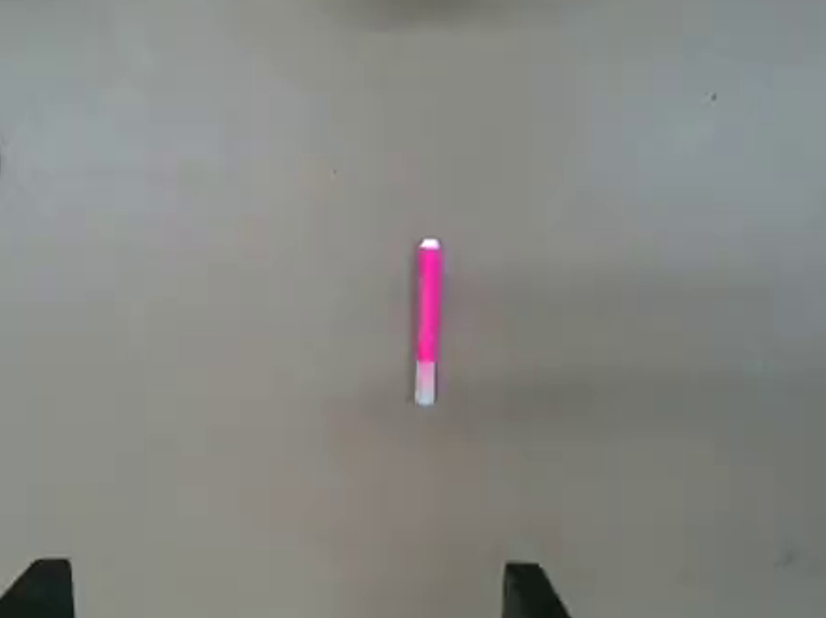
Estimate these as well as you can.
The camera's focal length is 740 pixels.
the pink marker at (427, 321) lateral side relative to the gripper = right
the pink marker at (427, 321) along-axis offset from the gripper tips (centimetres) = 43.3
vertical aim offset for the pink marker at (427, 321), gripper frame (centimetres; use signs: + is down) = -0.8
